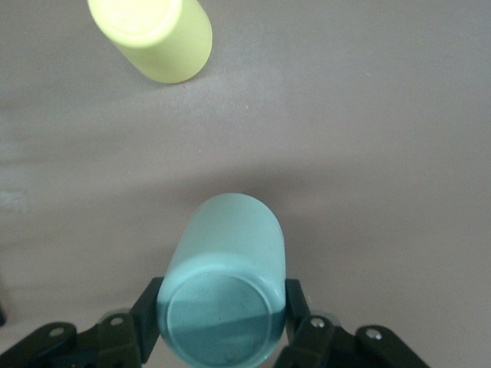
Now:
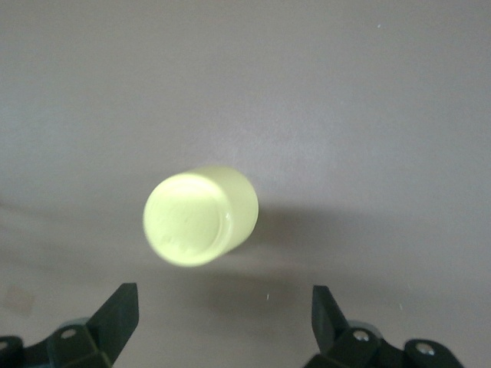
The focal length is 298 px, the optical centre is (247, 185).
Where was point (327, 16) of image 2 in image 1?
out of view
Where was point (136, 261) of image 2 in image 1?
[111, 119]
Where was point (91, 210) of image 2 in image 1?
[47, 85]
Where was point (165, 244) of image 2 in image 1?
[121, 28]
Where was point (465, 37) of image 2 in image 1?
out of view
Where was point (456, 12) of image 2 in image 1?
out of view
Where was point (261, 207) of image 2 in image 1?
[213, 21]
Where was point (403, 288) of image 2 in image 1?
[365, 56]
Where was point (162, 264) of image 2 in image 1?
[138, 114]
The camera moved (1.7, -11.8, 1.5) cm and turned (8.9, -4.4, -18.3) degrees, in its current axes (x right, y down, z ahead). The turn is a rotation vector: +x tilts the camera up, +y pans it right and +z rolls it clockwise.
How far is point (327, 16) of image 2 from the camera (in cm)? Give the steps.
In image 1: out of view, so can't triangulate
Depth ≈ 25.1 cm
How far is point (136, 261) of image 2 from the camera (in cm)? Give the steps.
In image 1: (111, 119)
Lens distortion: small
With the camera's turn undone = (111, 119) rotated by (-8.9, 4.4, 18.3) degrees = (160, 133)
Shift in y = 133 − 261 = -128 px
Pixels from centre = 133 − 185 = -52 px
Depth = (focal length × move down − pixels from centre × move ahead) / shift = (298 × (-11.8) − (-52) × 1.5) / (-128) = (-3516.4 − (-78)) / (-128) = -3438.4 / (-128) = 26.9 cm
